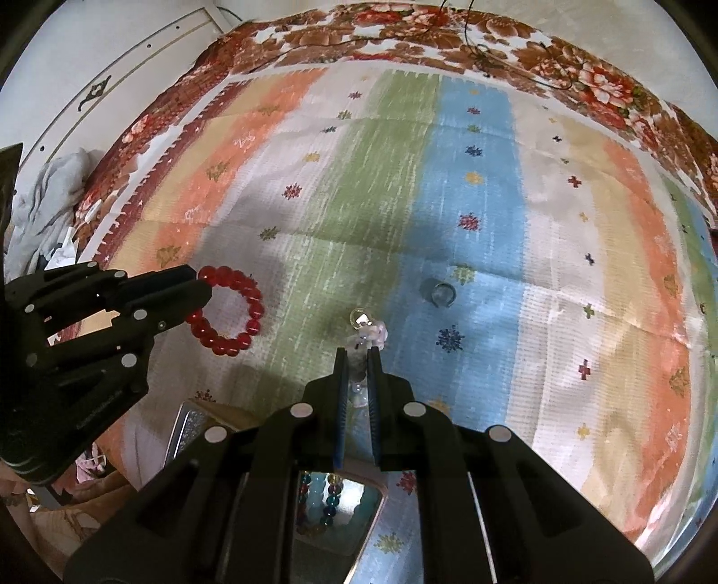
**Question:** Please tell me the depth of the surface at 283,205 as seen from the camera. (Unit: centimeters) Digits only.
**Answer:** 28.0

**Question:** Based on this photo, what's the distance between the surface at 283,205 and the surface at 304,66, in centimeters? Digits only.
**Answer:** 41.8

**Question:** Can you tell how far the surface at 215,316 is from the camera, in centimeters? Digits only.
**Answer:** 23.6

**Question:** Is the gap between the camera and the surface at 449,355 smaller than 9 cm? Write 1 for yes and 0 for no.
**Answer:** 0

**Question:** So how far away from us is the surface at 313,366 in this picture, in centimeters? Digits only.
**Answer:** 21.5

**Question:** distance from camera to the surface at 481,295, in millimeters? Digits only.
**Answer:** 220

